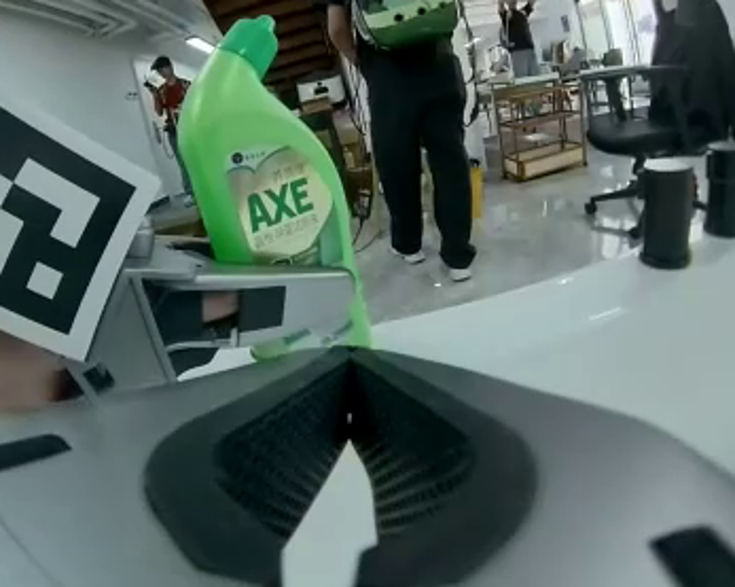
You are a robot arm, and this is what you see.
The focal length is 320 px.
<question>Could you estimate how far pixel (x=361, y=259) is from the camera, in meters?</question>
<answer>The camera is 1.739m from pixel (x=361, y=259).</answer>
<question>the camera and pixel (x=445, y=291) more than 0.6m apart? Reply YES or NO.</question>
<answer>YES</answer>
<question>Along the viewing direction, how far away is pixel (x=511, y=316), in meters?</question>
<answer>Somewhere near 0.252m.</answer>
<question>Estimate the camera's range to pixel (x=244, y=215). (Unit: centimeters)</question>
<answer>About 15.2cm from the camera.</answer>
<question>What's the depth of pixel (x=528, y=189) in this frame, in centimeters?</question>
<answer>Looks like 203.7cm.</answer>
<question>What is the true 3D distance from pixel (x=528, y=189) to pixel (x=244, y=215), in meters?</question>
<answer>Around 2.320m, point to point.</answer>
